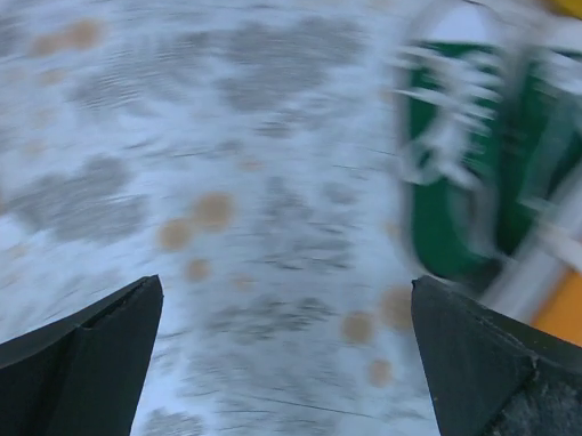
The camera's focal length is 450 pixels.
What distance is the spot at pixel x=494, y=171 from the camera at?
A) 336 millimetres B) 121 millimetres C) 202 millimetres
A
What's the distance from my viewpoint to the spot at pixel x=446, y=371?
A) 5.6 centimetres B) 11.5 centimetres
B
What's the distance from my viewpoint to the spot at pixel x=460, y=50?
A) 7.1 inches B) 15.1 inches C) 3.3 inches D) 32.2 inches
B
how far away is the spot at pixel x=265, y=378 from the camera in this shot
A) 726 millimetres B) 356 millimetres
B
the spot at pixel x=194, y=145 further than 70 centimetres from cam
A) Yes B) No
B
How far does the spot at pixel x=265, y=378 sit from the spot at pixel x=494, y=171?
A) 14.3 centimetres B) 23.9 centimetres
B
